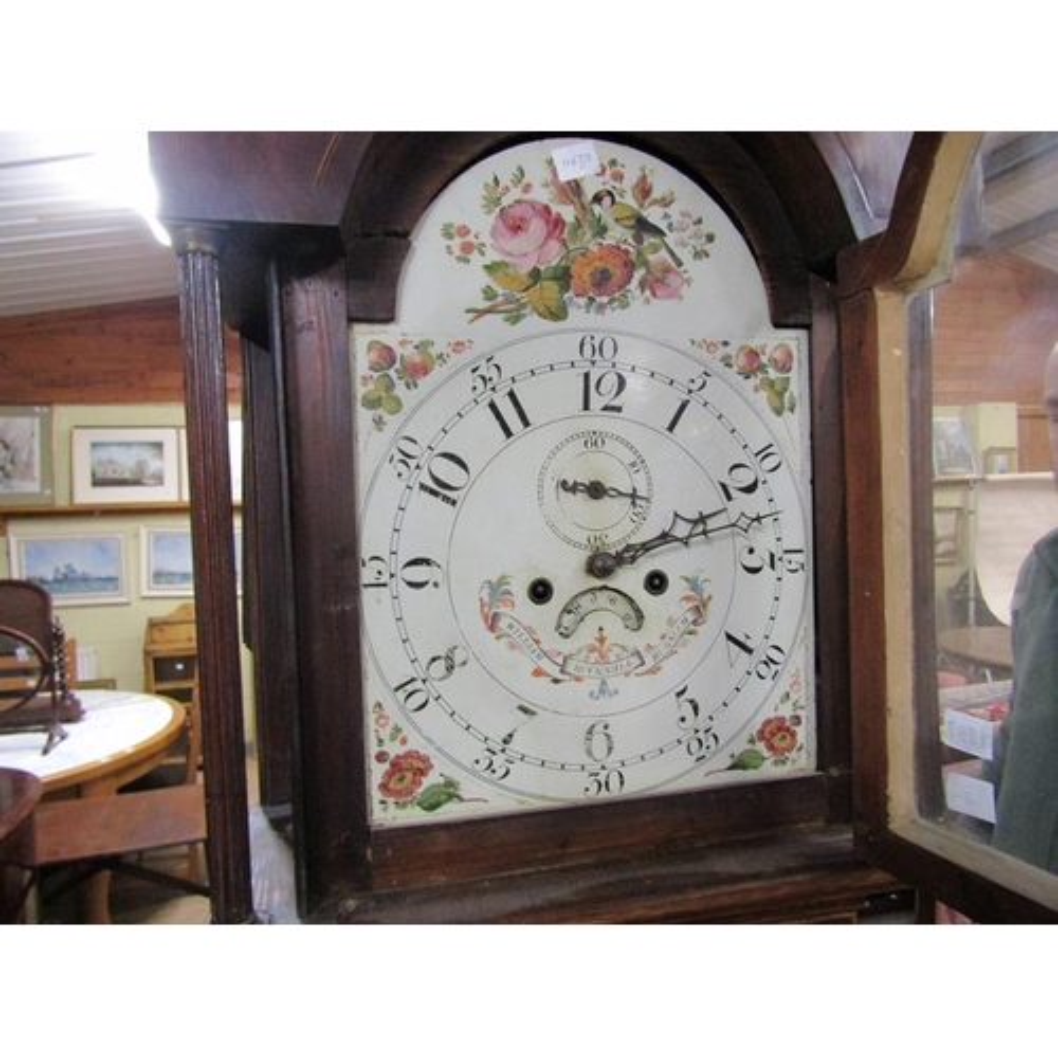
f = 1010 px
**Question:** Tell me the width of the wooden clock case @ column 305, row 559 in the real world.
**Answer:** Approx. 0.484 m

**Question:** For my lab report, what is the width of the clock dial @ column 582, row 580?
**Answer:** Approx. 0.357 m

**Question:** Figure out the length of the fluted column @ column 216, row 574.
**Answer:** Approx. 0.450 m

